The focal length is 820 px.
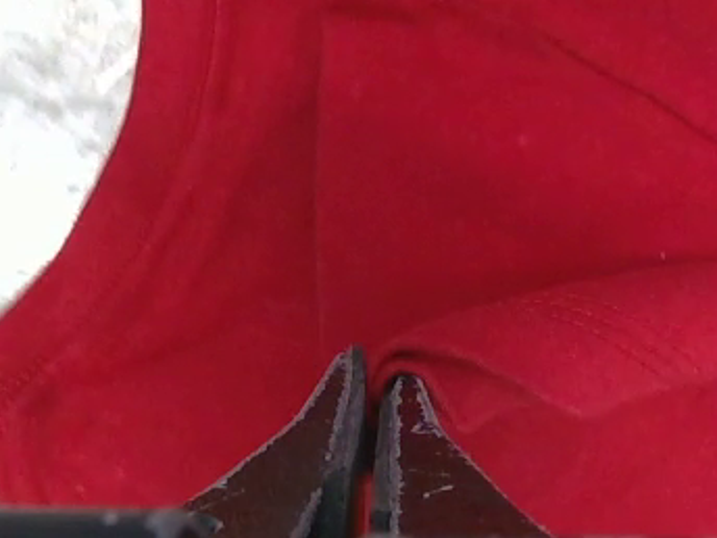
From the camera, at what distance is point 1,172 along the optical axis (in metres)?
0.23

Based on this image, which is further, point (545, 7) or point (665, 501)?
point (665, 501)

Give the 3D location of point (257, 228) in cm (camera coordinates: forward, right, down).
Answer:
(24.0, -2.9, -1.2)

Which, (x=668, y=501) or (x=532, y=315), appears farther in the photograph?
(x=668, y=501)

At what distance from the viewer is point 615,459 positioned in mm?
273

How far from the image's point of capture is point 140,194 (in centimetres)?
23.0

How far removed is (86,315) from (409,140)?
0.341 ft

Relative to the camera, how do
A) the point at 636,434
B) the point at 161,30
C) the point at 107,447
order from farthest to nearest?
the point at 636,434 → the point at 107,447 → the point at 161,30

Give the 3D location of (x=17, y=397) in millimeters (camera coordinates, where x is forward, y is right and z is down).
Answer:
(237, -97, 36)

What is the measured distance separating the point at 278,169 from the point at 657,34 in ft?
0.40

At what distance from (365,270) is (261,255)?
0.03m

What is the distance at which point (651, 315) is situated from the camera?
24.0 centimetres

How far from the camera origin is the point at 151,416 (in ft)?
0.82

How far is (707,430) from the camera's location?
0.28m

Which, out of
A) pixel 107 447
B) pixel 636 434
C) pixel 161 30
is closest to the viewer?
pixel 161 30

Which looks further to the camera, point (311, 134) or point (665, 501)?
point (665, 501)

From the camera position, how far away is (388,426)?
0.11m

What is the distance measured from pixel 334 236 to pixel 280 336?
3.5 centimetres

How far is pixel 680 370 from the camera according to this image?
9.61 inches

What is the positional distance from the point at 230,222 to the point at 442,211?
0.06 metres

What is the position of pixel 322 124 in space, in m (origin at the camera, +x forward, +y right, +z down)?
(0.234, -0.010, -0.041)

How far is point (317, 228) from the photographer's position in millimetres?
241

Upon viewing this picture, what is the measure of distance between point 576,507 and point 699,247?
3.83 inches
